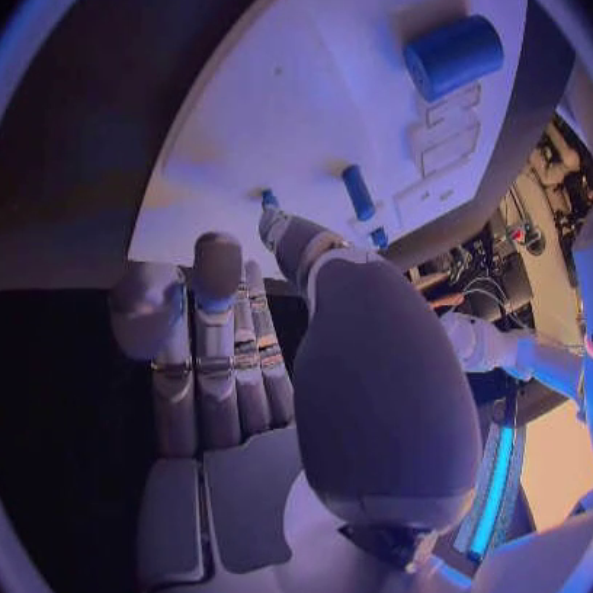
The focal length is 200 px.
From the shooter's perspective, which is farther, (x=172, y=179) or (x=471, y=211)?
(x=471, y=211)

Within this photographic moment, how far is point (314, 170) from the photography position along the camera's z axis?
158 millimetres

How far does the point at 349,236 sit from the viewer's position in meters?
0.289

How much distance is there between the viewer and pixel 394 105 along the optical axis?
112 millimetres

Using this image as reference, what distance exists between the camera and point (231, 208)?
168 millimetres

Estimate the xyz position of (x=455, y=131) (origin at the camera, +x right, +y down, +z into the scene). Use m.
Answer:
(0.141, -0.122, 0.118)

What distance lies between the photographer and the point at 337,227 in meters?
0.259

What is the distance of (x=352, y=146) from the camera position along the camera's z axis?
0.471ft

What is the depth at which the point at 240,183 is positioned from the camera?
0.147m

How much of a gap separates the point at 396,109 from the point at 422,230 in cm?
31.5

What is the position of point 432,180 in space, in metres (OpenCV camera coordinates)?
(0.169, -0.120, 0.197)

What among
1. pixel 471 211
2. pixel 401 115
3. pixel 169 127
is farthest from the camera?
pixel 471 211

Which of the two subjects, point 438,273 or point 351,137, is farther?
point 438,273

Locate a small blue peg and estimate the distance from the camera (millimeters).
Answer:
[268,198], 156 millimeters

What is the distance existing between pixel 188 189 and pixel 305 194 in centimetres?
10.7

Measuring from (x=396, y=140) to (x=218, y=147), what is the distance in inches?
5.82

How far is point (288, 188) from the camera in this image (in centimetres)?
16.9

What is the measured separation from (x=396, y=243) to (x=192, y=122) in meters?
0.407
